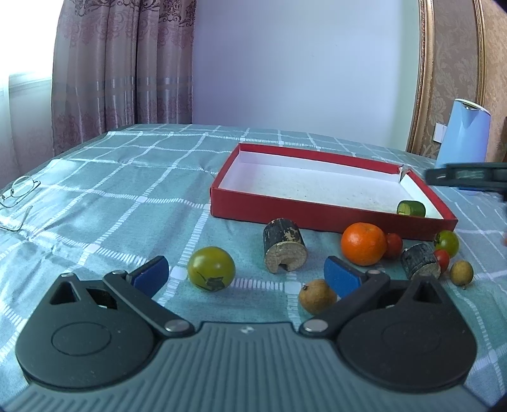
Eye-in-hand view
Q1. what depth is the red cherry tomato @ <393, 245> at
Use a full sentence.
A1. The distance from the camera to the red cherry tomato @ <393, 245> is 19.2 centimetres.

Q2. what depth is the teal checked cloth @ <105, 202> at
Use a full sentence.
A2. The distance from the camera to the teal checked cloth @ <105, 202> is 25.5 centimetres.

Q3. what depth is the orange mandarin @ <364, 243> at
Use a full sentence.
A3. The distance from the camera to the orange mandarin @ <364, 243> is 18.4 centimetres.

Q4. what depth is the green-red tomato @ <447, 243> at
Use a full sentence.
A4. The distance from the camera to the green-red tomato @ <447, 243> is 18.5 centimetres.

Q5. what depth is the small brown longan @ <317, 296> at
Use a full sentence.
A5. The distance from the camera to the small brown longan @ <317, 296> is 14.0 centimetres.

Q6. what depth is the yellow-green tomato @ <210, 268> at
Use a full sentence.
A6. The distance from the camera to the yellow-green tomato @ <210, 268> is 15.2 centimetres.

